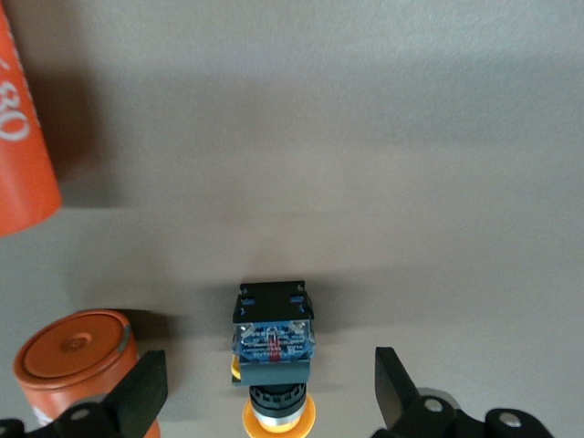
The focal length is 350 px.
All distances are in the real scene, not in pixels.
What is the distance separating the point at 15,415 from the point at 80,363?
108mm

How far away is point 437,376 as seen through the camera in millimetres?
209

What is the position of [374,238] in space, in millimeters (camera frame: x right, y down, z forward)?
(37, 7, 165)

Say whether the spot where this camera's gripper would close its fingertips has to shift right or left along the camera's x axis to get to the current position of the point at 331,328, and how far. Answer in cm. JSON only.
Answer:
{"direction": "right", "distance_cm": 3.0}

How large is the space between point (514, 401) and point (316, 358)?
0.442 ft

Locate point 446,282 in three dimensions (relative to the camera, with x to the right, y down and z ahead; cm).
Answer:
(7.7, 3.0, 17.8)

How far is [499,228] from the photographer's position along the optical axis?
16.6 centimetres

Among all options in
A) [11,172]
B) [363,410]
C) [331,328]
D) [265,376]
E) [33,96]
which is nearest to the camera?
[11,172]

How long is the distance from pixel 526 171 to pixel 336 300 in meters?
0.105

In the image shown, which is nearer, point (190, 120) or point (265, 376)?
point (190, 120)

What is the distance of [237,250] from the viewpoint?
0.164 metres

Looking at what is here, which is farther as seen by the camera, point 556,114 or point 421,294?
point 421,294

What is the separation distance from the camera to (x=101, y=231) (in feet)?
0.514

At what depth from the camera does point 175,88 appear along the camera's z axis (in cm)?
13.2

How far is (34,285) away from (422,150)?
19.0cm

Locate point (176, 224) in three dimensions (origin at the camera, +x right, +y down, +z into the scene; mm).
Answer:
(-53, 1, 157)

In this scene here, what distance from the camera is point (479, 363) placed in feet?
0.675

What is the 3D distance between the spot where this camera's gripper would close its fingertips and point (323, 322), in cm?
3.5

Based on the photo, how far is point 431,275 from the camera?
0.577ft

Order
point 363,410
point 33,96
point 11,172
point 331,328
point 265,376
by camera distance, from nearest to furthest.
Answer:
point 11,172 < point 33,96 < point 265,376 < point 331,328 < point 363,410

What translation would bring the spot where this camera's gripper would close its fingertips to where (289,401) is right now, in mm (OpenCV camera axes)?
(8, 25, 8)

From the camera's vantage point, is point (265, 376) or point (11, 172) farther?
point (265, 376)

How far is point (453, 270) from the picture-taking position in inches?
6.90

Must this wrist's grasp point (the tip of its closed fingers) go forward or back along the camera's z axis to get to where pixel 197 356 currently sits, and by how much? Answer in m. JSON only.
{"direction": "forward", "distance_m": 0.029}

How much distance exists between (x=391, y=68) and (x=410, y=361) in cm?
15.7

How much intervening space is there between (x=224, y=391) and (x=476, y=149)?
7.28 inches

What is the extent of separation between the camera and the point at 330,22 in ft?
0.410
